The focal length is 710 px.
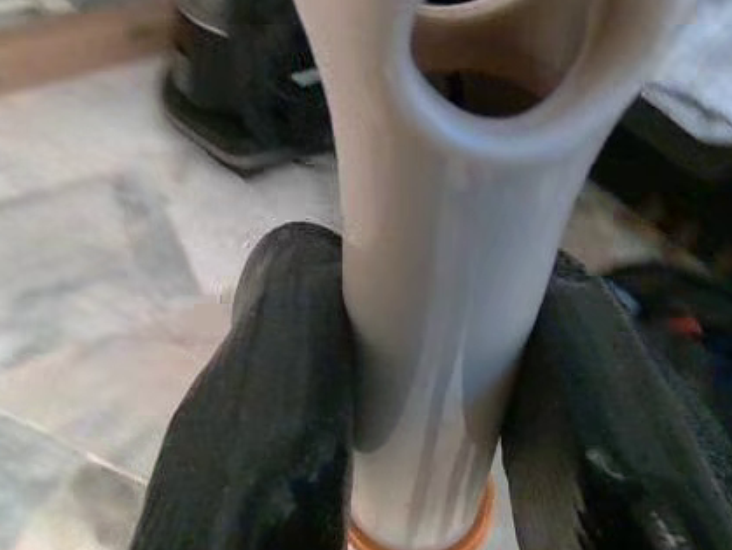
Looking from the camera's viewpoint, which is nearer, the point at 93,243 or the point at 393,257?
the point at 393,257

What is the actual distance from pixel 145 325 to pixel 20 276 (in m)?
0.192

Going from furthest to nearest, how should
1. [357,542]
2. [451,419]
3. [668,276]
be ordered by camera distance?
[668,276] > [357,542] > [451,419]

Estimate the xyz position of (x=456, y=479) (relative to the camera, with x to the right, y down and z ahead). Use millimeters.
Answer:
(11, 25, 92)

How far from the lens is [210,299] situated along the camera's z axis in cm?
102.9

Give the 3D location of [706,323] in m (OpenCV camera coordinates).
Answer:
(0.388, 0.055, 0.817)

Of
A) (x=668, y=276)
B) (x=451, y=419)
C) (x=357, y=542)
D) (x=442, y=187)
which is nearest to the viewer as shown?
(x=442, y=187)

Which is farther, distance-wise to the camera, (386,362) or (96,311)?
(96,311)

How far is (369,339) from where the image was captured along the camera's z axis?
75mm

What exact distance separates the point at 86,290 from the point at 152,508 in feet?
3.310

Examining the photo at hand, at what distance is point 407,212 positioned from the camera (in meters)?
0.062

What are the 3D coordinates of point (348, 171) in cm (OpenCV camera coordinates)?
(-0.2, -0.9, 6.4)

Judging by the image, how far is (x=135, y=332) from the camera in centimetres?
97.3

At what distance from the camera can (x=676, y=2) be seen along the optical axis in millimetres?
58

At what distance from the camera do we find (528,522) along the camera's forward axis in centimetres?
8.0

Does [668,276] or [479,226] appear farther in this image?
[668,276]

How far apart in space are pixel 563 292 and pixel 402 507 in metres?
0.037

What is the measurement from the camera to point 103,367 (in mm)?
935

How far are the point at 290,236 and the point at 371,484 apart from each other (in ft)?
0.108

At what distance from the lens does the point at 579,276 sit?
0.267 feet

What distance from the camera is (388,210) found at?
0.063 metres

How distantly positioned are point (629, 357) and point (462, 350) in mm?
16

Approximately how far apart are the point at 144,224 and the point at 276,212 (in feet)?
0.682
